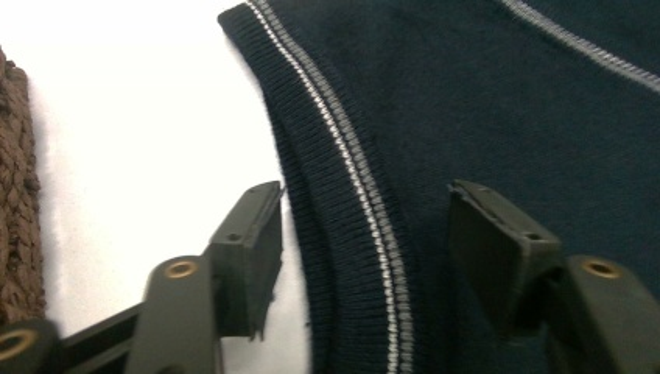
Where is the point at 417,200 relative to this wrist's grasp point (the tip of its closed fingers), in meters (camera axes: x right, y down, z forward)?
(0.017, -0.002, -0.006)

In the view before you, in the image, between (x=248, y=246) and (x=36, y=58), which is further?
(x=36, y=58)

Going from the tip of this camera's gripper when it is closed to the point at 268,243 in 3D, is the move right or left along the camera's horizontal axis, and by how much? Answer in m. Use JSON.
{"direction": "left", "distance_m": 0.025}

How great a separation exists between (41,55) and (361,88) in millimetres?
133

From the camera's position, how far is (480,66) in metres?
0.154

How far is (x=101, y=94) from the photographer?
132 mm

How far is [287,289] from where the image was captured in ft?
0.350

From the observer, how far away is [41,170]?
0.383 ft

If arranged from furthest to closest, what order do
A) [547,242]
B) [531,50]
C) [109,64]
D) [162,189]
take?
[531,50], [109,64], [162,189], [547,242]

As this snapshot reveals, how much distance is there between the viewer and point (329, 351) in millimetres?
100

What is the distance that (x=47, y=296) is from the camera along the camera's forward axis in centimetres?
10.0

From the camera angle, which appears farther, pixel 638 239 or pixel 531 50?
pixel 531 50

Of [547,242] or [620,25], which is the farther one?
[620,25]

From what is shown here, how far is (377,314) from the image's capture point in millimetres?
102

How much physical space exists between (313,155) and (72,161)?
0.086m

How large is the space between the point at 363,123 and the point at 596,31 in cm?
14.4

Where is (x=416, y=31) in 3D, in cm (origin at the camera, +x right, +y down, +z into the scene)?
(4.1, -7.3, 15.8)

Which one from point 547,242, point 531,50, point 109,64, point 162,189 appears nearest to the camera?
point 547,242

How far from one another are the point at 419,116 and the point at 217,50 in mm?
92

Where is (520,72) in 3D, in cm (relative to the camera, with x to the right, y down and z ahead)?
(8.9, -5.3, 15.5)

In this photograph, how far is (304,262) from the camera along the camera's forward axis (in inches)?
4.36

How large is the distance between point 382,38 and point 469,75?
0.043 m

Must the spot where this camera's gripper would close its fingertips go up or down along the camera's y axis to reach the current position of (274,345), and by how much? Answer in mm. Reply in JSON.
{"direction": "down", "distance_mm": 40}

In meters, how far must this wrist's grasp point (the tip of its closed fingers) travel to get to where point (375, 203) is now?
0.005

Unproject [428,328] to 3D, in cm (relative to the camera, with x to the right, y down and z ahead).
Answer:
(3.1, 4.4, 10.4)

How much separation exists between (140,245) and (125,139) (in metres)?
0.043

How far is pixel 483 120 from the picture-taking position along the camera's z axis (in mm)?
142
